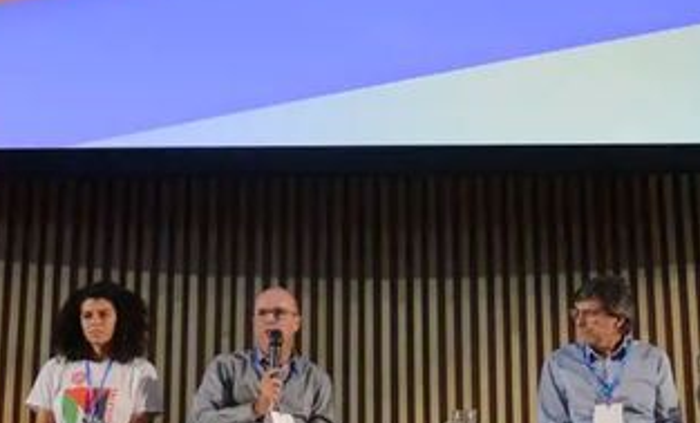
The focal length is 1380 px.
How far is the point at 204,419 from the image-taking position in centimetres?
440

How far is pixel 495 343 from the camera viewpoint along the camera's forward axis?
542cm

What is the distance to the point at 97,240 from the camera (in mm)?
5580

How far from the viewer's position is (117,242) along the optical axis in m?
5.57

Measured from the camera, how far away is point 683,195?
5.41m

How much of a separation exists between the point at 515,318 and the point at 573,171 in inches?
40.2

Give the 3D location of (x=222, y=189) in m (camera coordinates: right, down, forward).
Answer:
(-0.51, -0.09, 5.59)

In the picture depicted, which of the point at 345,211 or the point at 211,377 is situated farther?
the point at 345,211

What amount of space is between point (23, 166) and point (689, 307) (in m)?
2.55

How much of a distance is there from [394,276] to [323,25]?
119cm

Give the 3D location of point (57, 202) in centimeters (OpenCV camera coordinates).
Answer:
(-116, -4, 561)

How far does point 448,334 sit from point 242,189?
101 cm

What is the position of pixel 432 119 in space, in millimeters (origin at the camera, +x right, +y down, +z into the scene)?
(282, -313, 4688)

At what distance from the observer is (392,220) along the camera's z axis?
5530 mm

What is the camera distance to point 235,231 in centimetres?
557

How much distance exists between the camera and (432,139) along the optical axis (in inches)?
184

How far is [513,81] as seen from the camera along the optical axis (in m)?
4.69

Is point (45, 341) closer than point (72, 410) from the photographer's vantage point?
No

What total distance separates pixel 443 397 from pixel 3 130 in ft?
6.34

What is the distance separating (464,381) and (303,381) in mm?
1055

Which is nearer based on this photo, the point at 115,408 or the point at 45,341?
the point at 115,408
